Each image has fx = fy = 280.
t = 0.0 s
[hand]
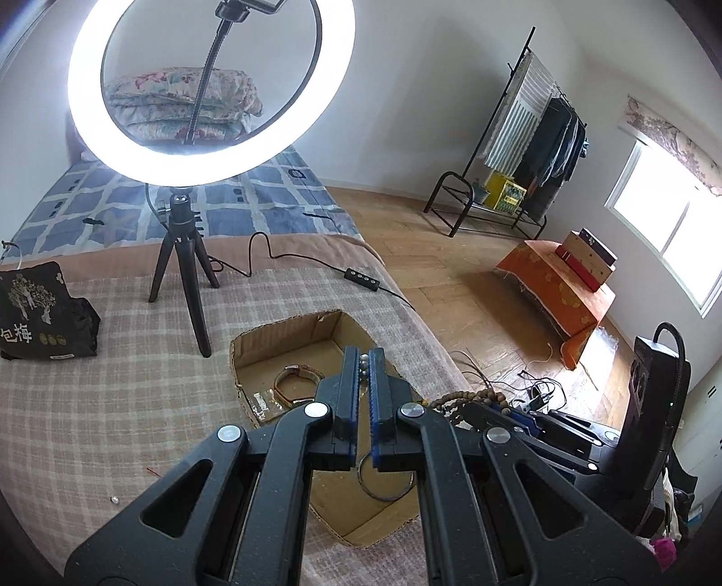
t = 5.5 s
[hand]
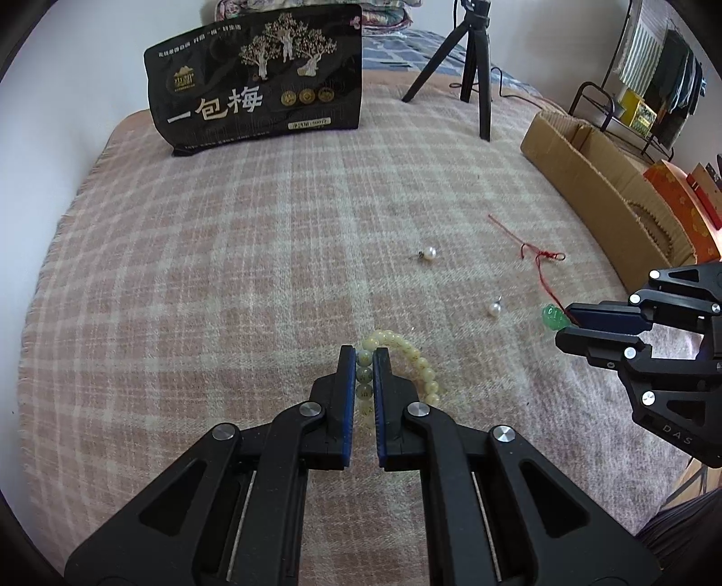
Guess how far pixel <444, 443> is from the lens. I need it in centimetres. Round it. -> 6 cm
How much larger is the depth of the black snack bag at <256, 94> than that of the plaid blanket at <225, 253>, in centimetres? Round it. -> 4 cm
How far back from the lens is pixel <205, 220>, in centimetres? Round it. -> 20 cm
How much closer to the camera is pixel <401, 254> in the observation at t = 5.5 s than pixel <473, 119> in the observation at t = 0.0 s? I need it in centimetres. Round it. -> 158 cm
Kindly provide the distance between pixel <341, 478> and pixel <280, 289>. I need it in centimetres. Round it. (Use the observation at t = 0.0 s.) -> 31 cm
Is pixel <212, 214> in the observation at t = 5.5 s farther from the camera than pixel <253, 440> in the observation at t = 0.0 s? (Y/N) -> Y
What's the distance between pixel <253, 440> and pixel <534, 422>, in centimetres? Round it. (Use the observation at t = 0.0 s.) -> 19 cm
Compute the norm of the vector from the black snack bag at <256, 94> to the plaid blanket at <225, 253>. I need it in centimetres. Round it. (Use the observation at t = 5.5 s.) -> 18 cm
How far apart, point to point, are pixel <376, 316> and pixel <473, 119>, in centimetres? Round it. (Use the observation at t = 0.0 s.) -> 205 cm
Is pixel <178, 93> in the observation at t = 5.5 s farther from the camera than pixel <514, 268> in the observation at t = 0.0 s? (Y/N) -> N
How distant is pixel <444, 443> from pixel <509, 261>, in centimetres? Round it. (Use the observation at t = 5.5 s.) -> 17 cm
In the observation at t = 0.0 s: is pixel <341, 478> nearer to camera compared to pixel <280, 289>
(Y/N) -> Y
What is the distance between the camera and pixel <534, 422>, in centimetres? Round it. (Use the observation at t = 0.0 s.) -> 16 cm
